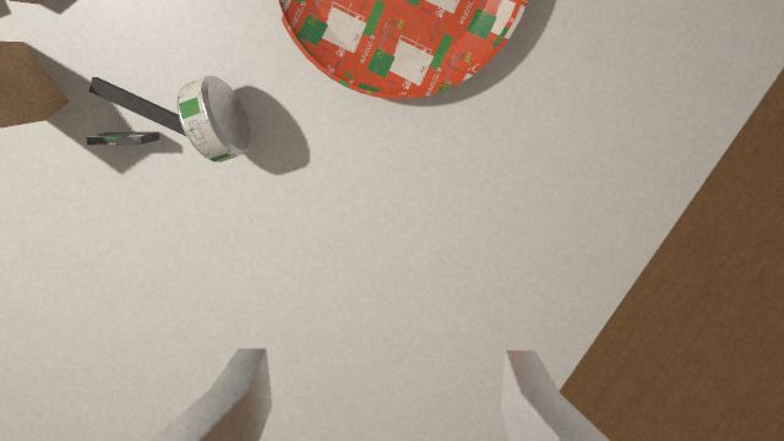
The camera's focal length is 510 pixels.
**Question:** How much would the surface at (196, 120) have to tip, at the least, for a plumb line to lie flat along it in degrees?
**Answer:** 85

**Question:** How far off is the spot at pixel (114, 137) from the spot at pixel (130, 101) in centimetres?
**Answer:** 4.7

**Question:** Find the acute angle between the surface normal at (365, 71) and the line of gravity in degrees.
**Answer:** 30

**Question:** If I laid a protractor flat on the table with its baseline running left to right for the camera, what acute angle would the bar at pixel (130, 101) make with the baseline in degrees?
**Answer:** 24

